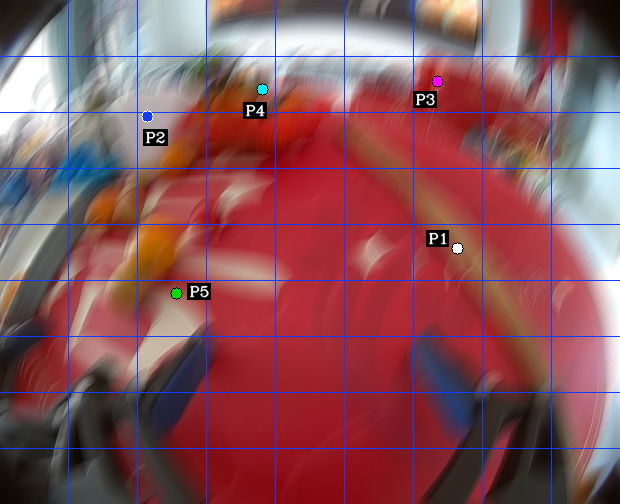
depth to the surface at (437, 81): 0.84 meters
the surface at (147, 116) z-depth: 0.16 meters
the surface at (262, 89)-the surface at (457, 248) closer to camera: the surface at (457, 248)
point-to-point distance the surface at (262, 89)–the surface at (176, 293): 0.22 meters
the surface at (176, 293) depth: 0.13 meters
